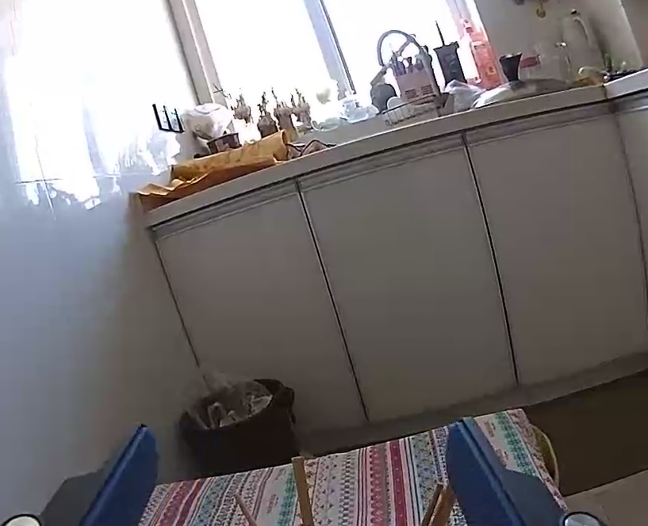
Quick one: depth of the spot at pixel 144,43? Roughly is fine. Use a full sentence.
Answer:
The distance between the lens and the spot at pixel 144,43 is 145 cm.
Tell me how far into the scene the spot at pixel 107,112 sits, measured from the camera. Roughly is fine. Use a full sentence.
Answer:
The camera sees the spot at pixel 107,112 at a depth of 113 cm.
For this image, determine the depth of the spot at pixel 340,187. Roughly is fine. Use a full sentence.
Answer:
Along the camera's viewing axis, the spot at pixel 340,187 is 112 cm out.
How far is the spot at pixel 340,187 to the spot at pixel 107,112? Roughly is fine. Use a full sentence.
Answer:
The straight-line distance between the spot at pixel 340,187 and the spot at pixel 107,112 is 63 cm.
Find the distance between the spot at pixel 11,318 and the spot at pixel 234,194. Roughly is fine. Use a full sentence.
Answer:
The real-world distance between the spot at pixel 11,318 and the spot at pixel 234,194 is approximately 61 cm.
